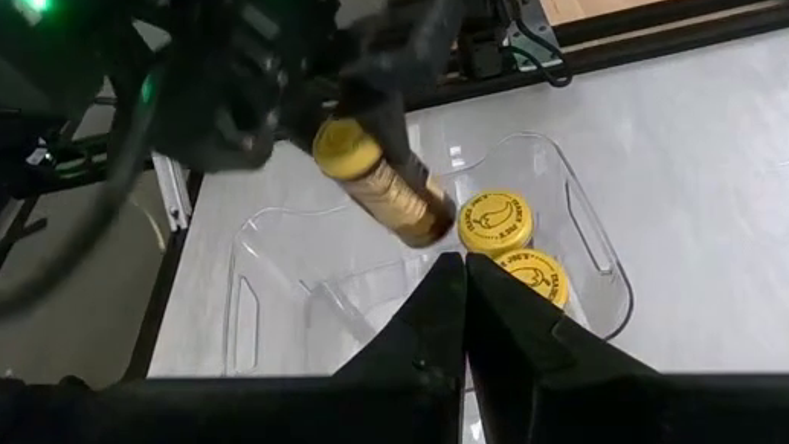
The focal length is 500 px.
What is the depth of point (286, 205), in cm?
53.1
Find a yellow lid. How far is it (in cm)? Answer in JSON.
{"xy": [531, 266], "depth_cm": 29.4}
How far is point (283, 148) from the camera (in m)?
0.589
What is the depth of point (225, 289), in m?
0.482
